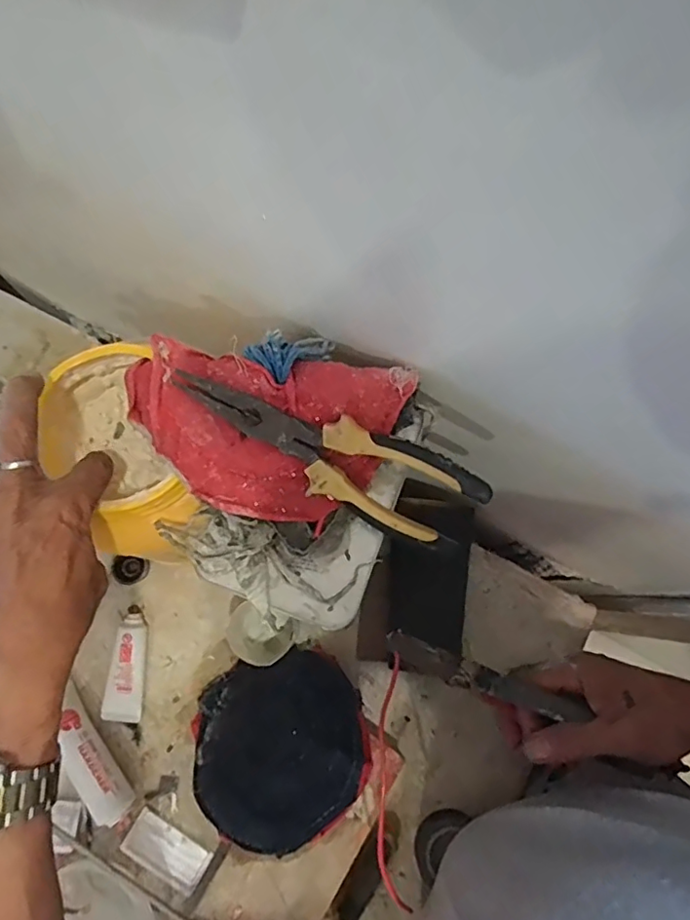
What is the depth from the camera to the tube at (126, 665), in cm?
52.7
